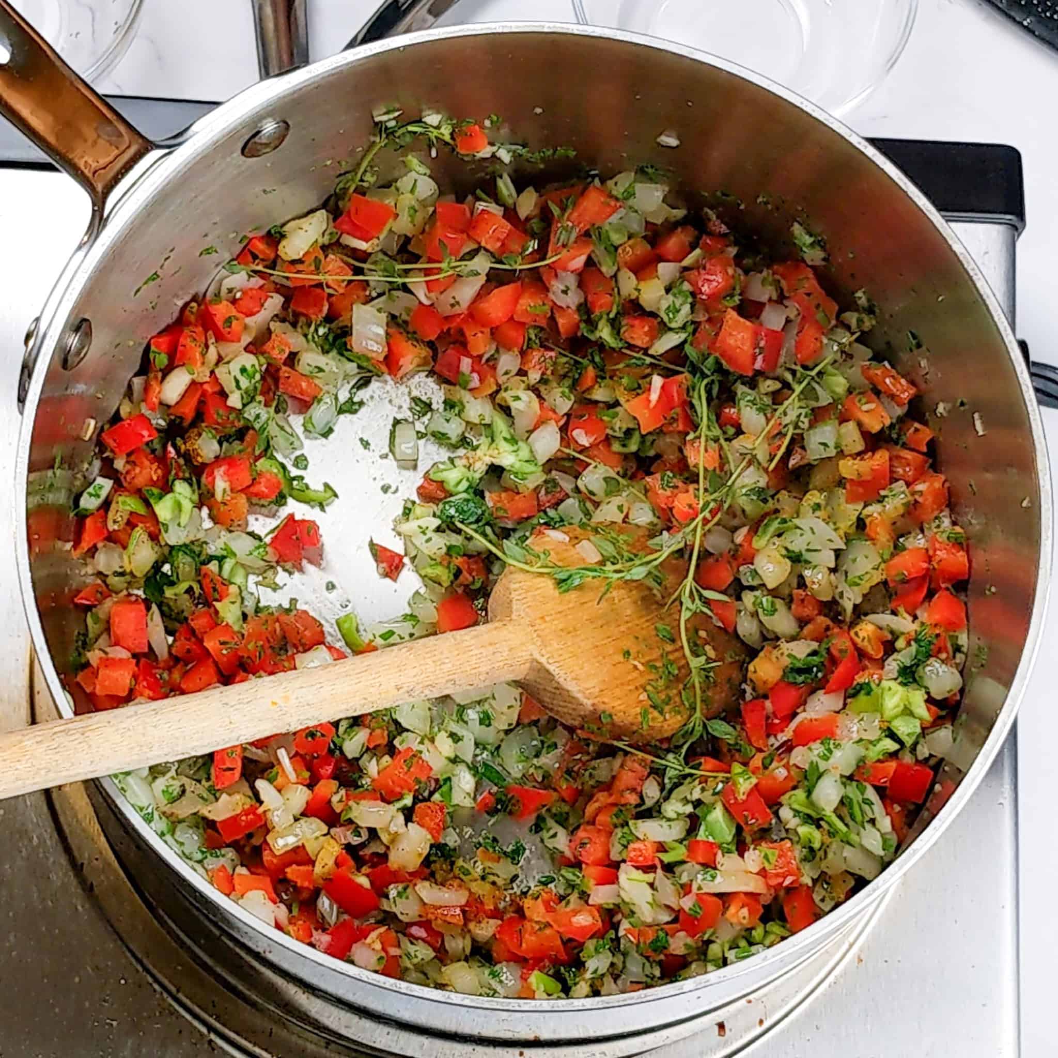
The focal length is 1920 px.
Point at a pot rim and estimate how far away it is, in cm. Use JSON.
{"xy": [281, 89], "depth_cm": 41.2}
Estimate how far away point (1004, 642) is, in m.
0.42
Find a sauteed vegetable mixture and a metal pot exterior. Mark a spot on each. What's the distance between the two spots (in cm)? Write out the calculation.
Sauteed vegetable mixture: at (541, 444), depth ≈ 47.2 cm
Metal pot exterior: at (601, 135), depth ≈ 45.7 cm
Offset in the image plane ≈ 7.4 cm
Depth offset = 47.2 − 45.7 = 1.5 cm
Straight-line distance = √(offset in the image plane² + depth offset²) = √(7.4² + 1.5²) = 7.6 cm
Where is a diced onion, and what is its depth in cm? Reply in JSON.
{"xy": [730, 883], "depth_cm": 42.4}
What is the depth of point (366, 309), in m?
0.47
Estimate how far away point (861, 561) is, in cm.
44.8
